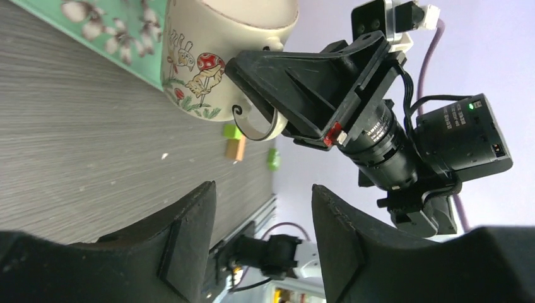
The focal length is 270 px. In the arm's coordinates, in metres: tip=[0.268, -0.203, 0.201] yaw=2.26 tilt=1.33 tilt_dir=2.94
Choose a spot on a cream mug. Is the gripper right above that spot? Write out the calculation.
Cream mug: at (214, 28)
Going straight down, the gripper lands at: (27, 161)
Gap right in the picture ≈ 0.040 m
Gap up in the picture ≈ 0.093 m
Picture right, in the arm's axes = (cos(yaw), sin(yaw)) = (cos(2.26), sin(2.26)) = (-0.636, 0.772)
Picture up, in the arm's axes = (-sin(yaw), cos(yaw)) = (-0.772, -0.636)
Move = gap right * picture right + gap up * picture up = 0.040 * (-0.636, 0.772) + 0.093 * (-0.772, -0.636) = (-0.097, -0.028) m
Goal = tip + move = (0.268, -0.203) + (-0.097, -0.028) = (0.171, -0.231) m
Distance to move = sqrt((-0.097)^2 + (-0.028)^2) = 0.101 m
Lined up (within 0.02 m)? 0.101 >= 0.02, so no
